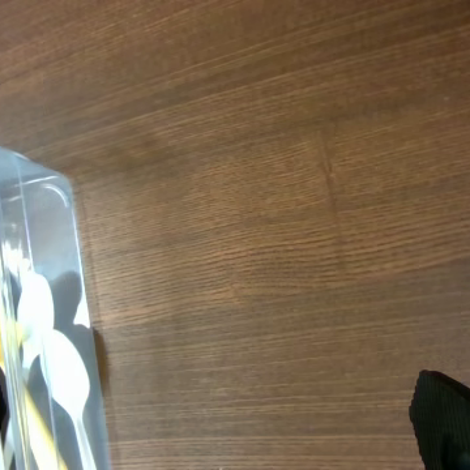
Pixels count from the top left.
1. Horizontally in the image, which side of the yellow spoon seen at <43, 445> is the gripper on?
right
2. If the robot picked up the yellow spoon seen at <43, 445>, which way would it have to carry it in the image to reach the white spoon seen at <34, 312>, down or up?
up
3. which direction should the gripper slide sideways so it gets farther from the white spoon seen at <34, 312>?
right
